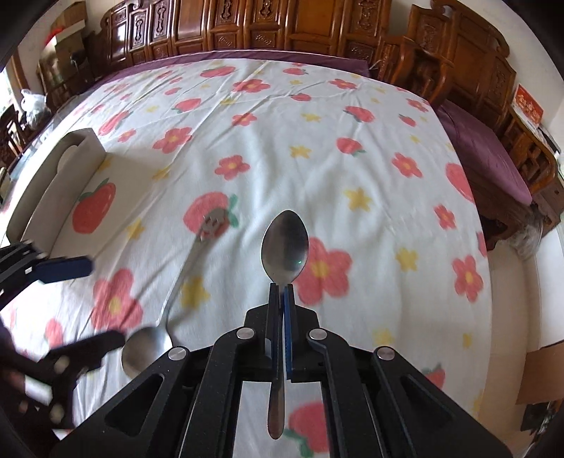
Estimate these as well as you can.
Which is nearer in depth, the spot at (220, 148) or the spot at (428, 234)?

The spot at (428, 234)

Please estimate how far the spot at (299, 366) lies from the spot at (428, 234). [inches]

7.7 in

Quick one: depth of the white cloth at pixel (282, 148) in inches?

9.1 in

